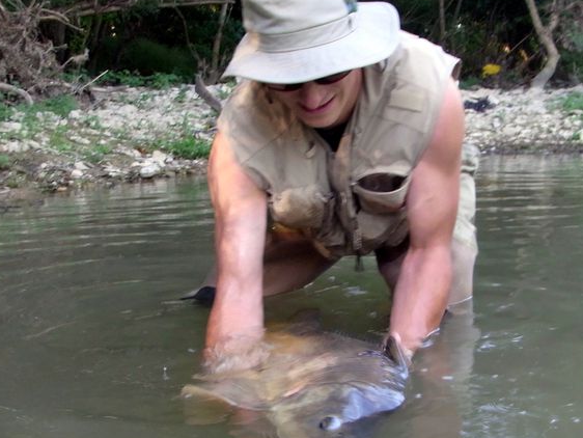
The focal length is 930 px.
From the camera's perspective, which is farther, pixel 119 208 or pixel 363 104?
pixel 119 208

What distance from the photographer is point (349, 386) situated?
8.12 feet

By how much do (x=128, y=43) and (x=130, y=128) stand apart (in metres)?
7.38

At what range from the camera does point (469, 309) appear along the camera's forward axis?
145 inches

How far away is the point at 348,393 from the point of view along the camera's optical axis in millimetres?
2432

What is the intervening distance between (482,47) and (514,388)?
51.4 feet

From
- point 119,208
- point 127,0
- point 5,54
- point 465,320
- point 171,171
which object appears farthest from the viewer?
point 127,0

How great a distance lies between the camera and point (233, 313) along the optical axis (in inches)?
117

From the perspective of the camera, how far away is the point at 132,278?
14.9 feet

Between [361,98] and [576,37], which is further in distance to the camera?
[576,37]

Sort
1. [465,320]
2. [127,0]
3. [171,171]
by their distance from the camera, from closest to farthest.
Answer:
1. [465,320]
2. [171,171]
3. [127,0]

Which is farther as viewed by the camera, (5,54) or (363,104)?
(5,54)

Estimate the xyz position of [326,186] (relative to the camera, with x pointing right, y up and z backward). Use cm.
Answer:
(12, 11, -320)

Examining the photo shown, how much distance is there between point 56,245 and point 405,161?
297cm

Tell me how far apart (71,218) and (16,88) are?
4899 mm

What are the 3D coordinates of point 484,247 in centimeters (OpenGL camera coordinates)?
(105, -15, -502)

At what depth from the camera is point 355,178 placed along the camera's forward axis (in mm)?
3155

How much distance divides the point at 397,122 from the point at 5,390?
1499 millimetres

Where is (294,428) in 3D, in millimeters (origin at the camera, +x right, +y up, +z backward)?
(6, -535, -2363)

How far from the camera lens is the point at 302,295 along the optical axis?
13.6 ft

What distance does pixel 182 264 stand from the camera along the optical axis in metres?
4.85

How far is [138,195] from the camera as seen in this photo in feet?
25.8

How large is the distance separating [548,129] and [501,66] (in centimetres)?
536
